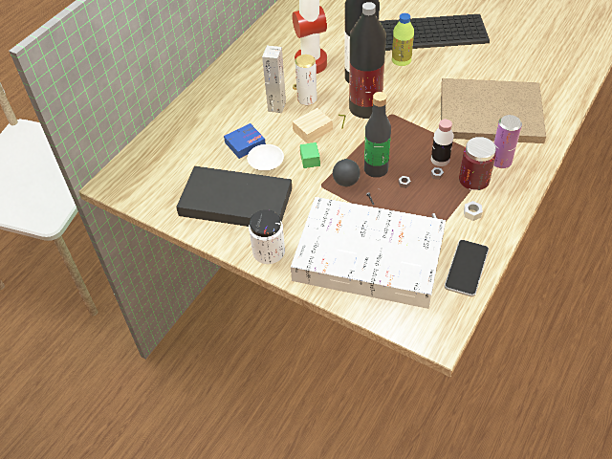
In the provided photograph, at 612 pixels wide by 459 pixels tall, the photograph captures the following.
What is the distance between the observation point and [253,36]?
215.4cm

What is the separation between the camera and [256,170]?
180.7cm

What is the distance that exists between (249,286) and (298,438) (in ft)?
1.95

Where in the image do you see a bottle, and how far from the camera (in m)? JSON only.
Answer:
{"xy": [442, 143], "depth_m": 1.733}

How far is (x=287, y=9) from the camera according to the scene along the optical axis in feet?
7.34

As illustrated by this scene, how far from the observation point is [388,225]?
161.1cm

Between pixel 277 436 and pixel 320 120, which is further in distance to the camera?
pixel 277 436

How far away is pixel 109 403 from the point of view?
232.0 centimetres

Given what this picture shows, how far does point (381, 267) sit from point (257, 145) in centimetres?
50.6

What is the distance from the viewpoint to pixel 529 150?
5.953 feet

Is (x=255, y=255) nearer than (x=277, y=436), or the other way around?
(x=255, y=255)

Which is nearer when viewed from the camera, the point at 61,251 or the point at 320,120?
the point at 320,120

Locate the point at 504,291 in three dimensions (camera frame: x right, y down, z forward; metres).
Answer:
(0.690, 0.215, 2.531)

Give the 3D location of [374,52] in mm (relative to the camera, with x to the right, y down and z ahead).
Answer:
(164, -426, 1749)

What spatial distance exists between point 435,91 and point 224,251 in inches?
29.66

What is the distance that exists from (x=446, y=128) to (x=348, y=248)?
0.39 meters

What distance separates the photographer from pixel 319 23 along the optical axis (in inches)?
75.70

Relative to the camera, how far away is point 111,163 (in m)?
1.84
